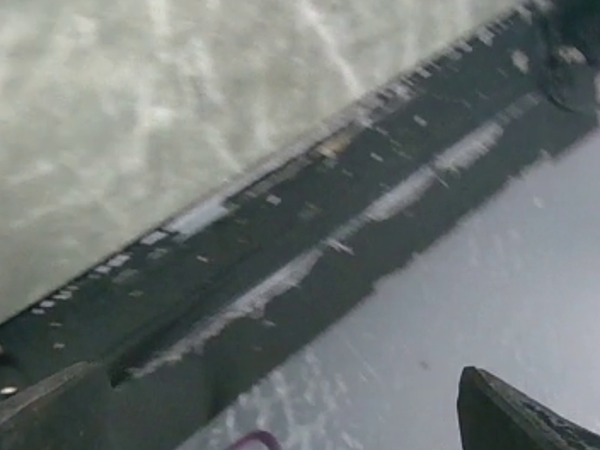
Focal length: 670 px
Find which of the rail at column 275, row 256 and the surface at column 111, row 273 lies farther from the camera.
the rail at column 275, row 256
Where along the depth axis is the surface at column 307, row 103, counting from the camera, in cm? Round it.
around 39 centimeters
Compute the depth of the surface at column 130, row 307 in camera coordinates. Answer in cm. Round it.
around 35 centimeters
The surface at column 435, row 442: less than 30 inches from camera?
yep
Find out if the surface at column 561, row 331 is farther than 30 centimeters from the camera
yep
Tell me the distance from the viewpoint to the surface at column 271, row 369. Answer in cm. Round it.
around 41 centimeters
